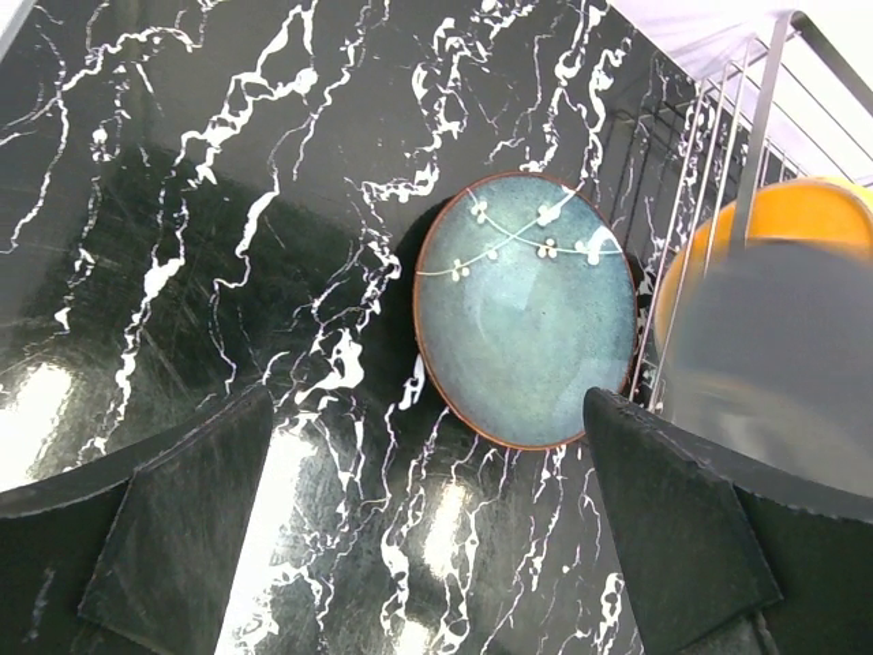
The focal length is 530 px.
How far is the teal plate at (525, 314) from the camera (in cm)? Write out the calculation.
True size ~ 20.8 cm
Opposite edges: (524, 173), (524, 448)
Size in pixels = 448 - 173 = 275 px
Distance from the camera = focal length * true size / size in pixels = 530 * 20.8 / 275 = 40.1 cm
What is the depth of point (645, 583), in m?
0.108
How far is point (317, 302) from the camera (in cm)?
35.3
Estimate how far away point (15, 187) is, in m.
0.279
